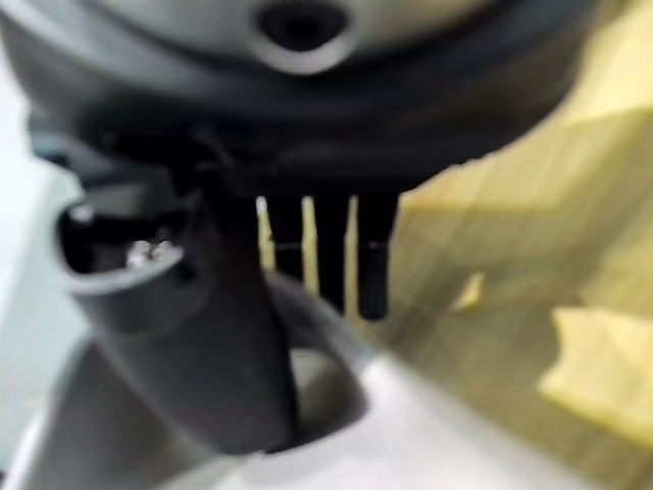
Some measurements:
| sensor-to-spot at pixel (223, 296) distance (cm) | 6 |
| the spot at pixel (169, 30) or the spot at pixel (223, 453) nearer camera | spot at pixel (169, 30) |
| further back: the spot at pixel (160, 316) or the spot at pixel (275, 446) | spot at pixel (275, 446) |
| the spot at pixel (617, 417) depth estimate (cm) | 9 |
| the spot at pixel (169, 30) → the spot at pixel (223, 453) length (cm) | 10 |
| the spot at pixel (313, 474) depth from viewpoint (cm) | 8 |
